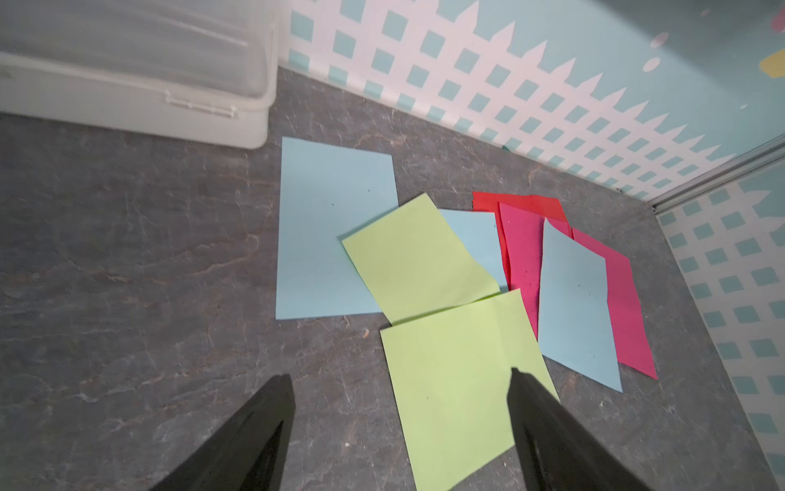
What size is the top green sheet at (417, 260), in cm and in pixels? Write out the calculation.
Physical size ≈ 13.1 cm
Endpoints: (390, 212), (445, 308)
Size in the image = √((445 − 390)² + (308 − 212)²) = 111 px
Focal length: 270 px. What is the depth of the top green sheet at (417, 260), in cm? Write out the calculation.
Depth = focal length × physical size / size in the image = 270 × 13.1 / 111 = 31.9 cm
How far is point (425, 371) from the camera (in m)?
0.29
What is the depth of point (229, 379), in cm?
22.7
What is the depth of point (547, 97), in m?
0.48
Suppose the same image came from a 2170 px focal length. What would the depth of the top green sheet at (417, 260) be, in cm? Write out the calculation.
Depth = focal length × physical size / size in the image = 2170 × 13.1 / 111 = 256.1 cm
